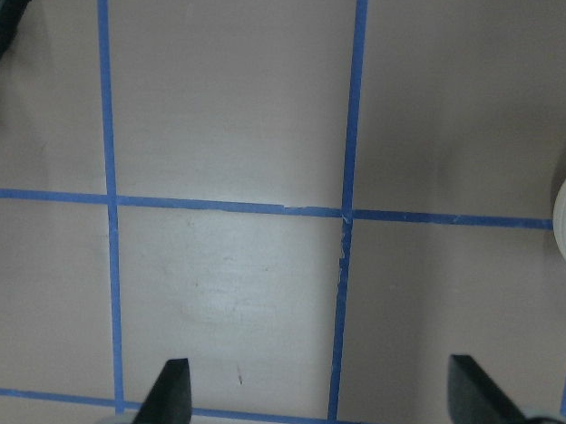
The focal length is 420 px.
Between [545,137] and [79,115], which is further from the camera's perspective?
[79,115]

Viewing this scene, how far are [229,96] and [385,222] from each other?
19.3 centimetres

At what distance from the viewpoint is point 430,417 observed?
0.447 m

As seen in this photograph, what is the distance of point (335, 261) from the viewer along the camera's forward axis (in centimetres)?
42.3

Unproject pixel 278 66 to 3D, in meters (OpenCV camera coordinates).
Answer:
(-0.004, -0.135, 0.392)

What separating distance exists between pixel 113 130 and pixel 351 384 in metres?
0.360

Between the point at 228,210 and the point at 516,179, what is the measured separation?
0.277 metres

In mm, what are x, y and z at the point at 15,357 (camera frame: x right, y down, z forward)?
(-305, 166, 477)

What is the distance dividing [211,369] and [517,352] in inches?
12.56

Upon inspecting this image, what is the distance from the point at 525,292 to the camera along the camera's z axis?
1.354ft

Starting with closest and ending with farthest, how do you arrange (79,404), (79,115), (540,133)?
1. (540,133)
2. (79,115)
3. (79,404)

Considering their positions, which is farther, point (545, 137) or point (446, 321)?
point (446, 321)

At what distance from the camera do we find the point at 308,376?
17.71 inches

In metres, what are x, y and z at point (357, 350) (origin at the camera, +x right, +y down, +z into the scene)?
(0.078, 0.145, 0.439)

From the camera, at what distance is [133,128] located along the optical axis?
0.415 metres

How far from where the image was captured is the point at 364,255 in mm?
420

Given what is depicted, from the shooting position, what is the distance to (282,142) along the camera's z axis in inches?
15.94

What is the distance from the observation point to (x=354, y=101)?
1.286ft

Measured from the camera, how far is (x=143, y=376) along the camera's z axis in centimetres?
46.7

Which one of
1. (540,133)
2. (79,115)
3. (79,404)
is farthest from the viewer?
(79,404)

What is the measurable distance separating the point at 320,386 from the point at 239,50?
35.3cm

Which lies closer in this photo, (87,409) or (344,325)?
(344,325)

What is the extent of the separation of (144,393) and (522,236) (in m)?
0.431
